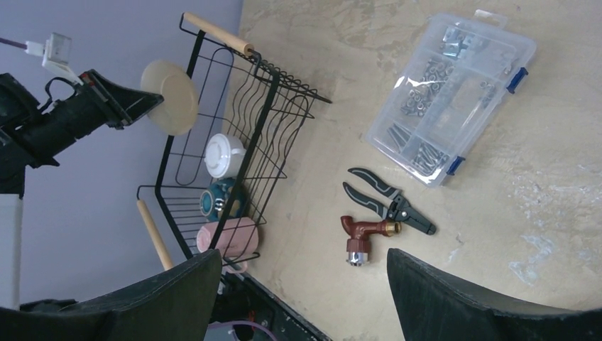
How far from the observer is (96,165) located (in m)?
0.71

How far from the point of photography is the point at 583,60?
0.34m

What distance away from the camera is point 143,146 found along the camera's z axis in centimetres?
76.9

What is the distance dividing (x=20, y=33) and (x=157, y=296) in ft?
2.49

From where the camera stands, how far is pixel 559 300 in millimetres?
339

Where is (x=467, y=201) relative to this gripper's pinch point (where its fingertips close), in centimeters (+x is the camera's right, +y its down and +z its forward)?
(21.9, 0.0, 26.5)

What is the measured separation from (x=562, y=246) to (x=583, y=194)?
0.201 feet

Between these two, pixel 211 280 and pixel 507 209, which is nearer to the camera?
pixel 211 280

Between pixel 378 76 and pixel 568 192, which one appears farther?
pixel 378 76

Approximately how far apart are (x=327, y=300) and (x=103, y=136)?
0.61 m

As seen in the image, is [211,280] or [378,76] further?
[378,76]

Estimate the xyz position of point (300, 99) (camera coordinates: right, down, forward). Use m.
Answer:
(-0.012, -0.157, 0.650)

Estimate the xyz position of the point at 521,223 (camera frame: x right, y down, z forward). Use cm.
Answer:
(25.9, 5.9, 36.8)

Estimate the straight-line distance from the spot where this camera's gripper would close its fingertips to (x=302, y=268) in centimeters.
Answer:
49.9

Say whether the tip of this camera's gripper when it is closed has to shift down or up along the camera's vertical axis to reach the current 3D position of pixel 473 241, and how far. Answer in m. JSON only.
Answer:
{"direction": "down", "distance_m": 0.053}

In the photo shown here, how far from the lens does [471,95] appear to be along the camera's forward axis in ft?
1.31

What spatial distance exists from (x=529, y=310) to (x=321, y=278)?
1.791 feet

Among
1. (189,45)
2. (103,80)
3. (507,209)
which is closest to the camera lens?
(507,209)

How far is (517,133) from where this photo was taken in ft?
1.23

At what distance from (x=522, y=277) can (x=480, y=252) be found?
0.166 ft

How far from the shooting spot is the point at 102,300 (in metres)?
0.08

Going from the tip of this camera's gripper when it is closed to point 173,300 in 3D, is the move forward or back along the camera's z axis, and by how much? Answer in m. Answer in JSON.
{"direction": "back", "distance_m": 0.056}

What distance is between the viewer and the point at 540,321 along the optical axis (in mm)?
50

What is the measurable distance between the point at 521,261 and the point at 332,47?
46.7 centimetres

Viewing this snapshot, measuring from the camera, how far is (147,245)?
838 mm

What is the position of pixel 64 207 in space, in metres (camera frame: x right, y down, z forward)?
(-0.544, 0.075, 0.686)

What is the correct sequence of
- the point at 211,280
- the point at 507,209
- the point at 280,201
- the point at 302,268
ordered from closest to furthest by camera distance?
the point at 211,280 < the point at 507,209 < the point at 302,268 < the point at 280,201
